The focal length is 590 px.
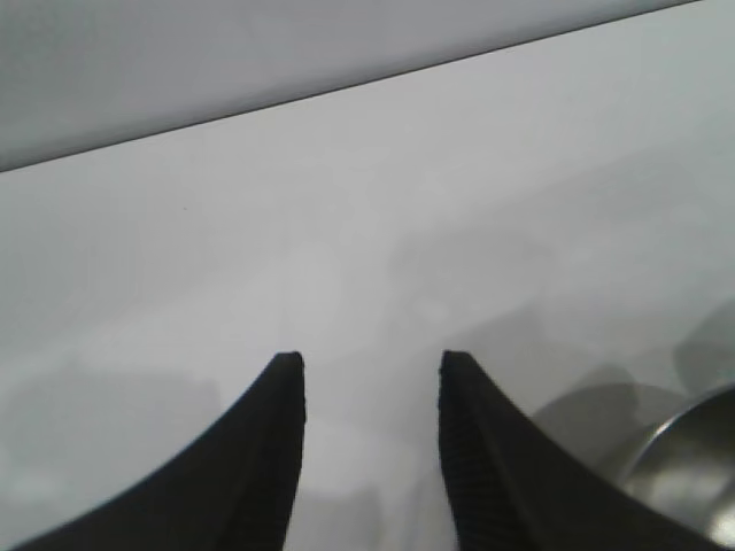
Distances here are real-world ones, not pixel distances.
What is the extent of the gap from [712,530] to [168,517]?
30.0cm

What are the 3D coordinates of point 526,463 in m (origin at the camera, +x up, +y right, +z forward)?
(-0.028, 0.021, 0.081)

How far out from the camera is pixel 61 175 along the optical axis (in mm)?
287

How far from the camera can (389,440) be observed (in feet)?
0.942

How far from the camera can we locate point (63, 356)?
0.261 meters

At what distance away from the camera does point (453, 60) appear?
1.273 ft

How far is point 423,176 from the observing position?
343mm

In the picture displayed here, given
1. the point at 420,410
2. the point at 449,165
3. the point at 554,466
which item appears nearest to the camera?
the point at 554,466

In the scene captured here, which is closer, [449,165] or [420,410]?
[420,410]

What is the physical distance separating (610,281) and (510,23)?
0.578ft

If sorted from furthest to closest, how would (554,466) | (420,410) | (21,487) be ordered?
(420,410) > (21,487) > (554,466)

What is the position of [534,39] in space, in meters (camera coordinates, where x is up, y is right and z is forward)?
(0.151, 0.109, 0.408)

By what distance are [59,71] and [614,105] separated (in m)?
0.333

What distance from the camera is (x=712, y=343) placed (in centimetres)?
35.3

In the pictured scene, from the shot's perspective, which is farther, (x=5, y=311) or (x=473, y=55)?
(x=473, y=55)

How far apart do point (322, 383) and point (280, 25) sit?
176mm

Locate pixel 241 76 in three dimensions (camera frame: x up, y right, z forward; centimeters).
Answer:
(9.7, -7.0, 31.2)

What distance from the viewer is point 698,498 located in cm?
28.4

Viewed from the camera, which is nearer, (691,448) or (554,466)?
(554,466)

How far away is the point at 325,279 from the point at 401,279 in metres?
0.041

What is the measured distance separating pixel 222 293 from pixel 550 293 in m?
0.182

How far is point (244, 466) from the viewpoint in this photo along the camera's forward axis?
0.257ft

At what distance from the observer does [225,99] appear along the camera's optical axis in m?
0.322
